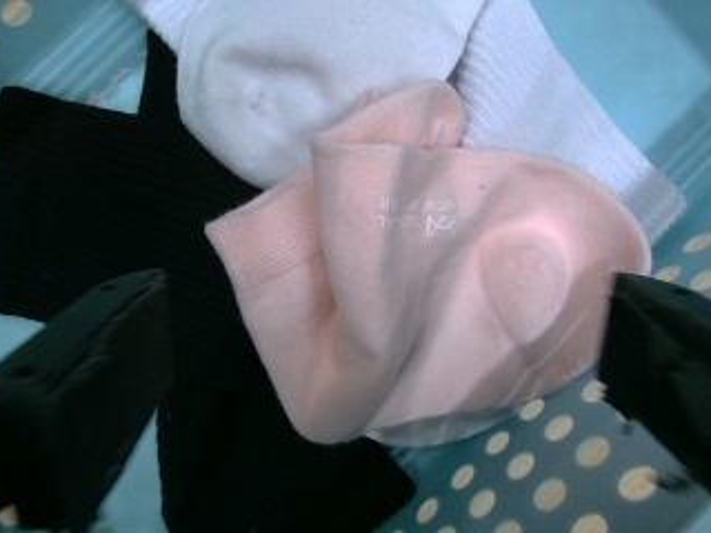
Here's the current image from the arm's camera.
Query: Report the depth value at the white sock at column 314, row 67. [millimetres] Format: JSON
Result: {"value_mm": 134}
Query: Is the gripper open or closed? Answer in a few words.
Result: It is open
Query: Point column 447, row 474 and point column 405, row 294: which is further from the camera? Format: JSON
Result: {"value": "point column 447, row 474"}
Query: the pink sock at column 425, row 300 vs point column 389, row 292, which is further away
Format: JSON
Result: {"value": "pink sock at column 425, row 300"}
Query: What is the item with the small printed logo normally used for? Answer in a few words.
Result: Wearing on a foot
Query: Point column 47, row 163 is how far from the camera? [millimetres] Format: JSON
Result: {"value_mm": 147}
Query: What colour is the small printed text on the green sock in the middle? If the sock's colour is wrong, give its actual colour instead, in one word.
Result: Pink
